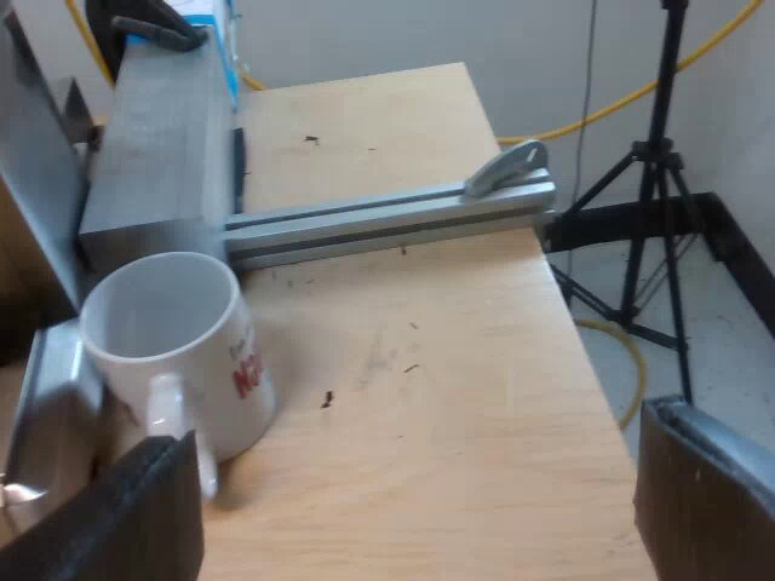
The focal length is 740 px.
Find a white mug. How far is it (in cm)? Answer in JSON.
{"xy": [223, 362], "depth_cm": 37.7}
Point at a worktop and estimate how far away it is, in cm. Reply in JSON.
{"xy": [459, 412], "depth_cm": 43.0}
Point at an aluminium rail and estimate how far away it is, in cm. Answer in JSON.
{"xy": [388, 218], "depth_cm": 52.1}
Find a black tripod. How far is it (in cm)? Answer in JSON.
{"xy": [659, 182], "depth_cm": 115.5}
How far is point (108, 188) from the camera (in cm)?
48.4
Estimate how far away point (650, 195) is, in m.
1.183
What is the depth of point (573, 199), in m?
1.459
